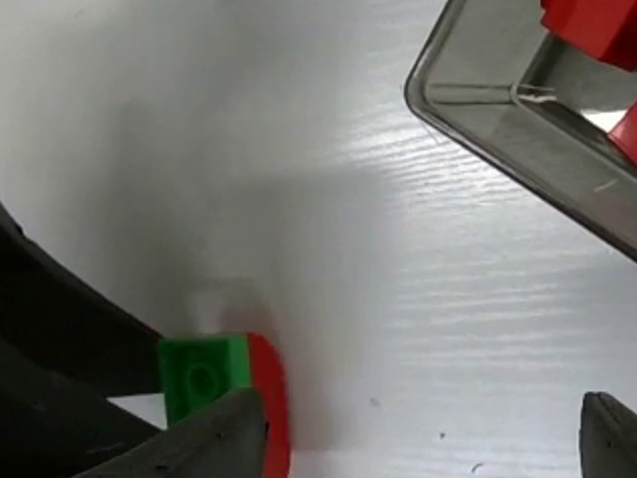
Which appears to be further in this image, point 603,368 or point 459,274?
point 459,274

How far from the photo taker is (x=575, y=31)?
0.620ft

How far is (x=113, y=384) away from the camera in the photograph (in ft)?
1.01

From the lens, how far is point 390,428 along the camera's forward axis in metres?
0.28

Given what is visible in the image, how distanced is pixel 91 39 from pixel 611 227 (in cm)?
22.5

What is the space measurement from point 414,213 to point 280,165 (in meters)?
0.05

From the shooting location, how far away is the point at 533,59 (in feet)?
0.74

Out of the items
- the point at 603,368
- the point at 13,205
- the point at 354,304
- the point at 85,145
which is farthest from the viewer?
the point at 13,205

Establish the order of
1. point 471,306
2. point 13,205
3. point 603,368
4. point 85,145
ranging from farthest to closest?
point 13,205 > point 85,145 > point 471,306 > point 603,368

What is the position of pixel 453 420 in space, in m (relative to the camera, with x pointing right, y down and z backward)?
(0.046, 0.062, -0.262)

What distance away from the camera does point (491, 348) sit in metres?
0.25

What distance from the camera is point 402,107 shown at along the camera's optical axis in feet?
0.84

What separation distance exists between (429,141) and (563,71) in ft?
0.16

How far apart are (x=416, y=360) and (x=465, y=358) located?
0.02m

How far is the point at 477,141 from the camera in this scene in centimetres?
17.6

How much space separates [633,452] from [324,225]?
18.4 cm

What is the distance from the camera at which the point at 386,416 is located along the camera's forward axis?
275 mm

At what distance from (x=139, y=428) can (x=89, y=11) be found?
16.3 cm

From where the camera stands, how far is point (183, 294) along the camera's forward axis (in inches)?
12.40

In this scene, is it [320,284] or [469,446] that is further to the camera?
[320,284]

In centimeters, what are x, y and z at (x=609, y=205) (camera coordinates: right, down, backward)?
(6.6, -0.8, -17.2)

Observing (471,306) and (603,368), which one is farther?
(471,306)

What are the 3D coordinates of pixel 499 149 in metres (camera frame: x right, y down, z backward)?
(0.041, -0.020, -0.176)
